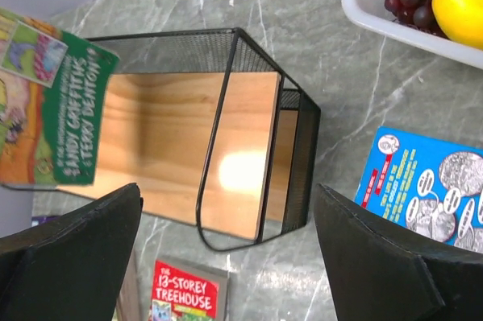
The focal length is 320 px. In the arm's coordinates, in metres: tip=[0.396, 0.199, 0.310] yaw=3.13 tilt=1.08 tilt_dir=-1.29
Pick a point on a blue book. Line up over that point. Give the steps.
Blue book: at (422, 183)
Spot straight below the gripper: (343, 193)
Offset right in the image ≈ 0.089 m
Offset up in the image ≈ 0.012 m
Image right, in the arm's axes = (cos(yaw), sin(yaw)) = (cos(3.13), sin(3.13)) = (-1.000, 0.012)
Image up, in the arm's axes = (-sin(yaw), cos(yaw)) = (-0.012, -1.000)
Move = offset right * image right + offset up * image up = 0.089 * (-1.000, 0.012) + 0.012 * (-0.012, -1.000) = (-0.089, -0.011) m
Goal = tip + move = (0.396, 0.199) + (-0.089, -0.011) = (0.307, 0.188) m
Distance to move = sqrt((-0.089)^2 + (-0.011)^2) = 0.090 m
Already lined up (within 0.02 m)? 0.090 >= 0.02, so no
